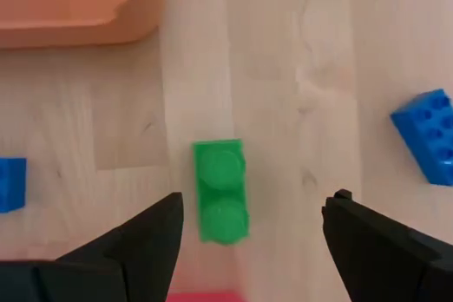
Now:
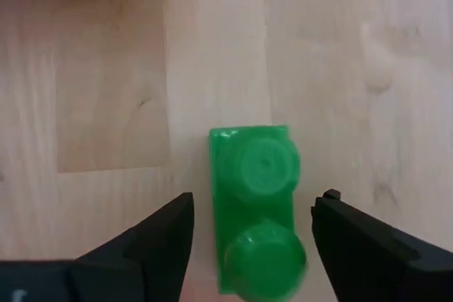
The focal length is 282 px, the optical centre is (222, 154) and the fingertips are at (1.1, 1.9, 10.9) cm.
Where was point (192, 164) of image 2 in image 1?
[182, 164]
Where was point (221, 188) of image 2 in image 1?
[200, 179]
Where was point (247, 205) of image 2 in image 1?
[215, 189]
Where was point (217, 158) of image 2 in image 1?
[197, 161]
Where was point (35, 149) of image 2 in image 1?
[81, 156]
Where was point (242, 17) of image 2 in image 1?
[214, 63]
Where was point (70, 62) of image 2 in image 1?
[101, 98]
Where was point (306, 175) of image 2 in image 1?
[257, 169]
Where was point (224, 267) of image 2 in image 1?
[203, 224]
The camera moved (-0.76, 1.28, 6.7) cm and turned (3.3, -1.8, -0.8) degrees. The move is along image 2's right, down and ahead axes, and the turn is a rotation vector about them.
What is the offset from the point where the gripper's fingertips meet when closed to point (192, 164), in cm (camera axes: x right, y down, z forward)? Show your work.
Match in image 1: (182, 164)
Lens distortion: small
Without the rotation = (182, 164) rotated by (-3.3, 1.8, 0.8) degrees = (191, 180)
Parallax in y = 180 - 164 = 16 px
Pixels from centre = 180 - 154 = 26 px
Depth = (focal length * move down - pixels from centre * move ahead) / parallax = (282 * 1.28 - 26 * 6.7) / 16 = (360.96 - 174.2) / 16 = 186.76 / 16 = 11.7 cm
Right of the camera = (x - centre x) * depth / focal length = (192 - 222) * 11.7 / 282 = -1.2 cm
Down from the camera = (y - centre y) * depth / focal length = (164 - 154) * 11.7 / 282 = 0.4 cm
From the fingertips = (right, down, depth) - fingertips = (-1.2, 0.4, 11.7) - (1.1, 1.9, 10.9) = (-2.3, -1.5, 0.8) cm
Between the fingers? maybe
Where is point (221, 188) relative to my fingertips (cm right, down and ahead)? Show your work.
Match in image 1: (200, 179)
Lens distortion: small
Without the rotation = (200, 179) rotated by (-3.3, 1.8, 0.8) degrees = (208, 195)
Parallax in x = 208 - 221 = -13 px
Pixels from centre = 208 - 222 = -14 px
Depth = (focal length * move right - pixels from centre * move ahead) / parallax = (282 * (-0.76) - (-14) * 6.7) / (-13) = (-214.32 - (-93.8)) / (-13) = -120.52 / (-13) = 9.3 cm
Right of the camera = (x - centre x) * depth / focal length = (221 - 222) * 9.3 / 282 = 0.0 cm
Down from the camera = (y - centre y) * depth / focal length = (188 - 154) * 9.3 / 282 = 1.1 cm
From the fingertips = (right, down, depth) - fingertips = (0.0, 1.1, 9.3) - (1.1, 1.9, 10.9) = (-1.1, -0.8, -1.6) cm
Between the fingers? maybe
